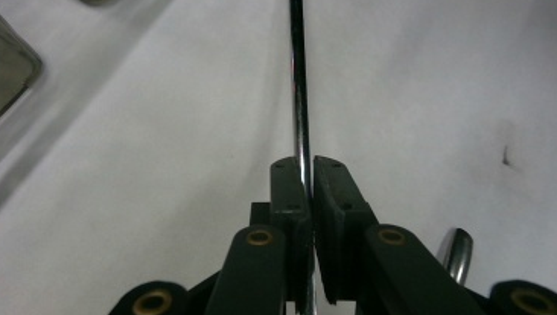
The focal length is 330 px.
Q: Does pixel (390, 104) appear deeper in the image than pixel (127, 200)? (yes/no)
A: Yes
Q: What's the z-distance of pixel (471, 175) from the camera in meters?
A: Roughly 0.146 meters
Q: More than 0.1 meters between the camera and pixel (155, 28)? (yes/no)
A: Yes
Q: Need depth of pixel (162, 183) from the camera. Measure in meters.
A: Roughly 0.132 meters
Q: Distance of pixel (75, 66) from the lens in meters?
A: Roughly 0.144 meters
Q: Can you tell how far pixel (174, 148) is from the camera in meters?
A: Roughly 0.137 meters
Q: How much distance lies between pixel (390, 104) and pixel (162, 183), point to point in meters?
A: Roughly 0.107 meters
